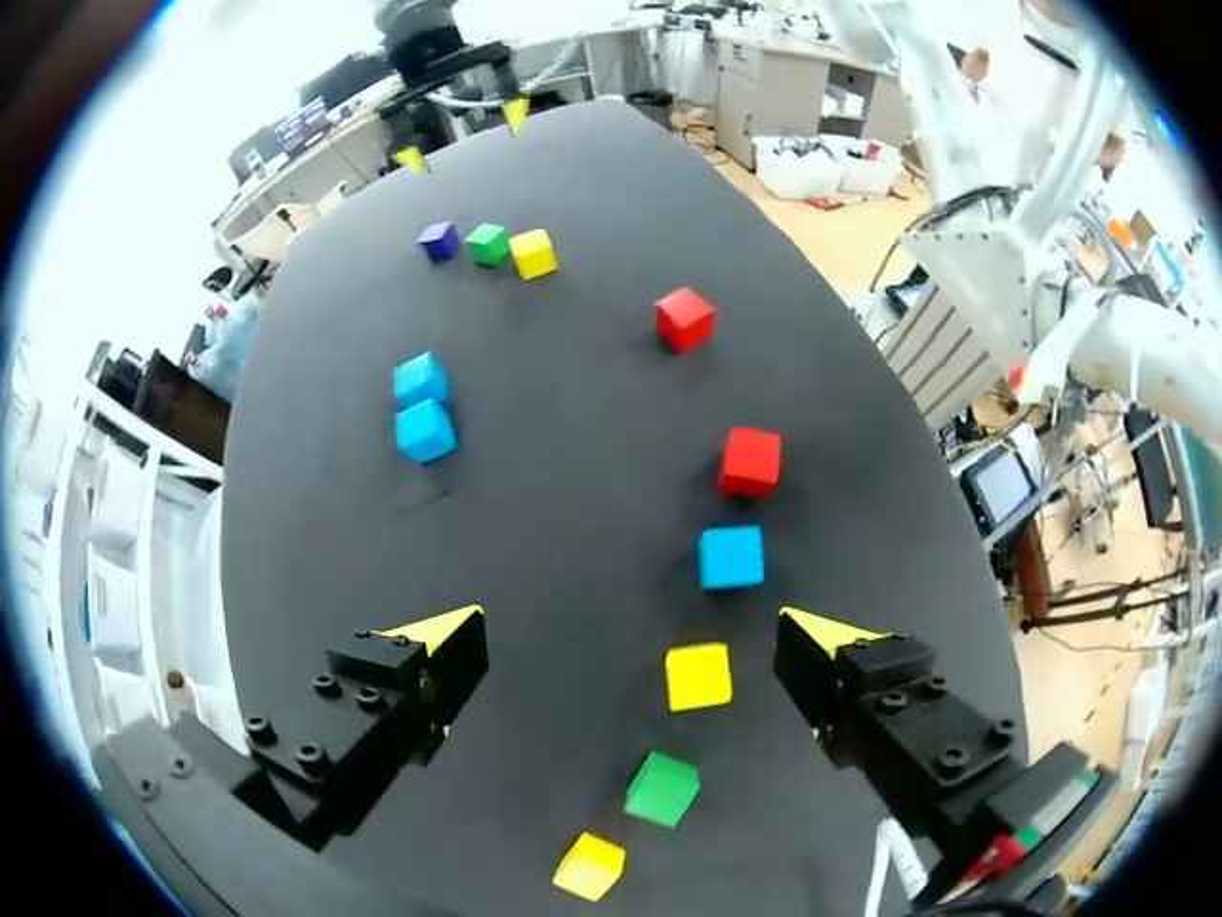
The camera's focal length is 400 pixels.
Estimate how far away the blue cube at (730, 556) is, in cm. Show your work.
Actual span ≈ 3.1 cm
Edges: (729, 529), (733, 588)
Span in pixels = √((733 - 729)² + (588 - 529)²) = 59 px
Depth = focal length × actual span / span in pixels = 400 × 3.1 / 59 = 21.0 cm
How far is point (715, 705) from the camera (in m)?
0.20
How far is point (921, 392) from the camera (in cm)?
52.6
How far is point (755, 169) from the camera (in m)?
1.49
